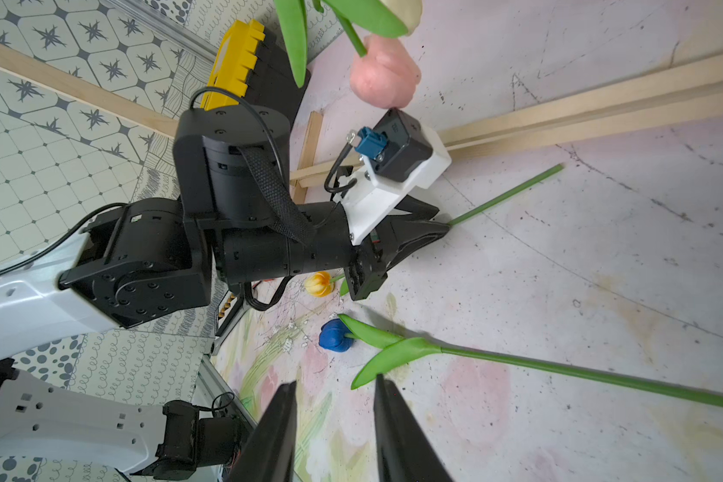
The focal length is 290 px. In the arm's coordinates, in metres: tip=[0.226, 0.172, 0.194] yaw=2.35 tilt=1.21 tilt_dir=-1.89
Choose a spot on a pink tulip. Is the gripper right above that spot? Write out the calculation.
Pink tulip: at (385, 74)
Going straight down, the gripper lands at: (540, 405)
Offset right in the picture ≈ 0.011 m, ignoring height (the point only appears left of the landing spot because of the viewpoint)
Offset up in the picture ≈ 0.180 m
Picture right, in the arm's axes = (cos(yaw), sin(yaw)) = (cos(2.35), sin(2.35)) = (-0.703, 0.711)
Picture up, in the arm's axes = (-sin(yaw), cos(yaw)) = (-0.711, -0.703)
Move = offset right × picture right + offset up × picture up = 0.011 × (-0.703, 0.711) + 0.180 × (-0.711, -0.703) = (-0.136, -0.119) m
New position = tip + move = (0.226, 0.172) + (-0.136, -0.119) = (0.090, 0.053) m
Length of the move = √((-0.136)² + (-0.119)²) = 0.181 m
Lined up (within 0.02 m)? 0.181 ≥ 0.02, so no
